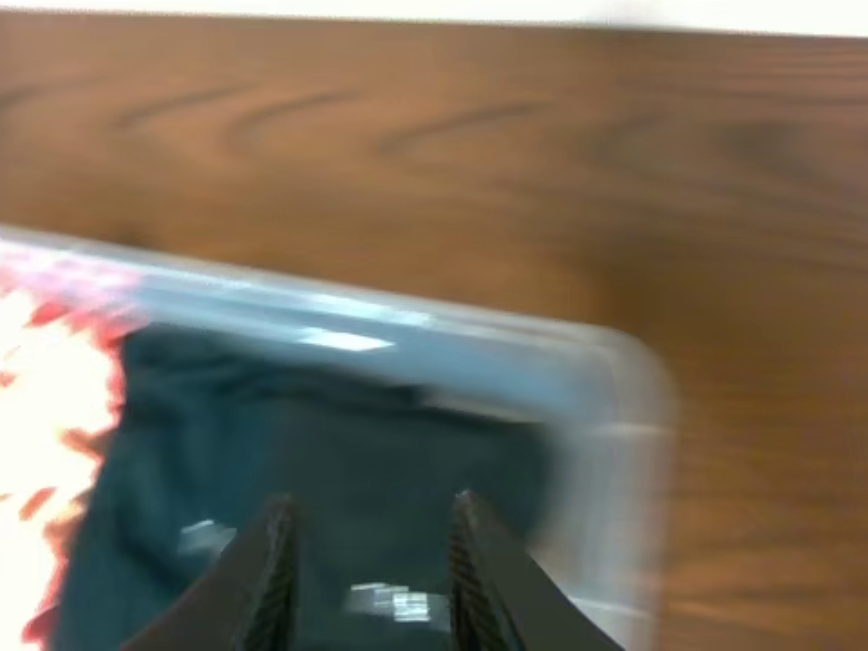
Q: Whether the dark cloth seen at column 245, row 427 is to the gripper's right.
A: No
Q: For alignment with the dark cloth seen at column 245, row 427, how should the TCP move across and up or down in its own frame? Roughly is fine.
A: 7 cm left; 10 cm down
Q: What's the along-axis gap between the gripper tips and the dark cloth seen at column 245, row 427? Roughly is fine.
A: 18 cm
